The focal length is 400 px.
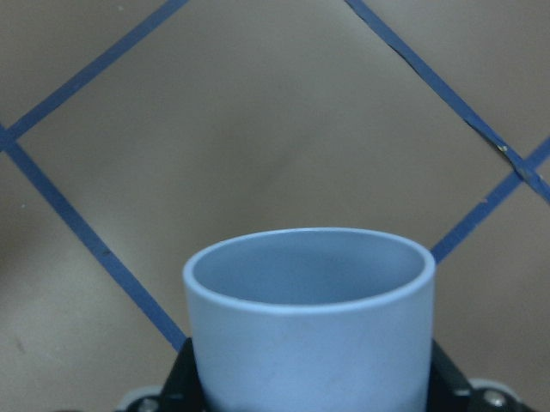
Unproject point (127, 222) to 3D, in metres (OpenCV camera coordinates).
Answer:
(-0.095, 0.010, 0.256)

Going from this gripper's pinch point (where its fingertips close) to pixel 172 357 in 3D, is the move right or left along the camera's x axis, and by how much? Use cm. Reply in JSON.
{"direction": "left", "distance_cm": 7.6}

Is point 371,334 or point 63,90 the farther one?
point 63,90

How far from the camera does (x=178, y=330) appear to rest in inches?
9.78

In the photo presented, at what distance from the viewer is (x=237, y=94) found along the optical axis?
10.63 inches

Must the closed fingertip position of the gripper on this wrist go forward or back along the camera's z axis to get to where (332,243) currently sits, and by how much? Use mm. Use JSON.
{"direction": "forward", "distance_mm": 39}

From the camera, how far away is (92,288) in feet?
0.82

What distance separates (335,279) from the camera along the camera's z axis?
0.625 ft

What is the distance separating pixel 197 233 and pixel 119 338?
0.08 meters

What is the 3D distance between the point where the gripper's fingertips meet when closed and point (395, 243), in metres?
0.08

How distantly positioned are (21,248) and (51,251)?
0.065ft

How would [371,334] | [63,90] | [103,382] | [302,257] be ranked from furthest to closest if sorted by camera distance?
[63,90], [103,382], [302,257], [371,334]

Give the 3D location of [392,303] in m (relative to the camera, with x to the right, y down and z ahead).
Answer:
(0.043, 0.036, 0.149)

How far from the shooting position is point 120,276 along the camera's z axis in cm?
25.1

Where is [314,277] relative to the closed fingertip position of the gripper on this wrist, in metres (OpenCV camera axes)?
(0.006, -0.024, 0.030)

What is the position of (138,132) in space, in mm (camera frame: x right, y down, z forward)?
(-91, -50, 265)

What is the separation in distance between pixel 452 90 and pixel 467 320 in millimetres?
154

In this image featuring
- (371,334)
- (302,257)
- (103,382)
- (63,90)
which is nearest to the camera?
(371,334)

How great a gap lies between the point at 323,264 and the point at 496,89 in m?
0.19

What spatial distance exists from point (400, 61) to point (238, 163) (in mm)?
133

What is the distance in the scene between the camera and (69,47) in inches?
10.69

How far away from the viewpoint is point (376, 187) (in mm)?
264

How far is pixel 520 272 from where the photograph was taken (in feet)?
0.85

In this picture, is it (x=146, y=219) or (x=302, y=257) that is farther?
(x=146, y=219)

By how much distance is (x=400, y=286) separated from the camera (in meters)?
0.20

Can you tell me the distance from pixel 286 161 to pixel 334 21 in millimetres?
107

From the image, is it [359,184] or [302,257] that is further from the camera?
[359,184]
